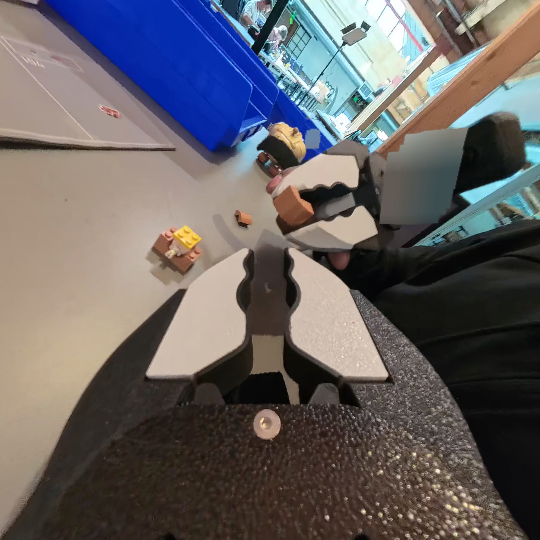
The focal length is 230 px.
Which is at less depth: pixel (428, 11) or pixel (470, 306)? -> Pixel (470, 306) sits closer.
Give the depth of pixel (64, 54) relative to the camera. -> Pixel (64, 54) sits about 0.235 metres away.
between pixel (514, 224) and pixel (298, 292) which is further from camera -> Pixel (514, 224) lies farther out.
